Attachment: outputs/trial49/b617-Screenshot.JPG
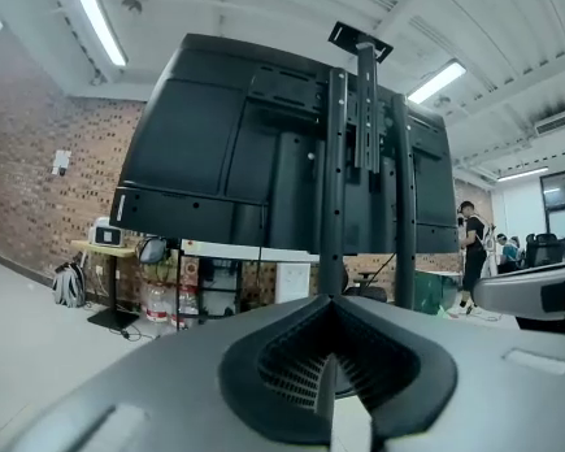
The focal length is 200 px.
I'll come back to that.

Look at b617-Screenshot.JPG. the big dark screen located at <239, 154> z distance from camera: 0.477 meters
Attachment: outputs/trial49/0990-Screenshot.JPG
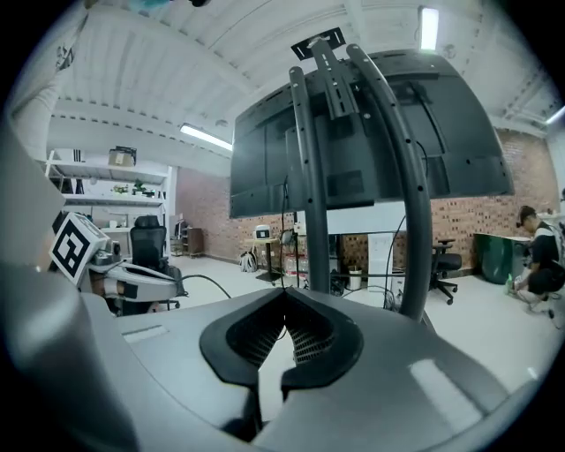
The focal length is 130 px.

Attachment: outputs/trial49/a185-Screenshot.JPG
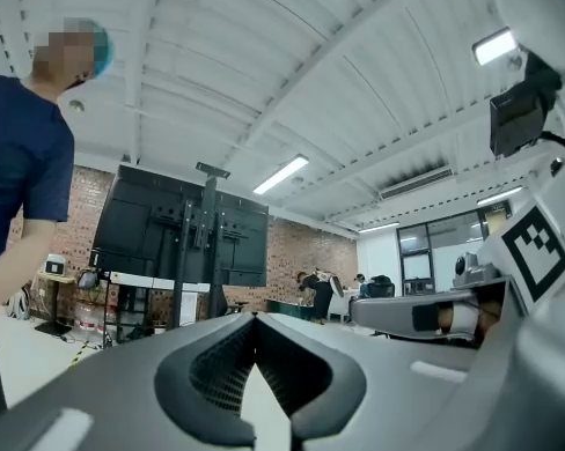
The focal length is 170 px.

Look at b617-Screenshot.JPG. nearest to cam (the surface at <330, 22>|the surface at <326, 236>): The surface at <326, 236>
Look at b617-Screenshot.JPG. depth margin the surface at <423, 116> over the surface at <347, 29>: 0.147 meters
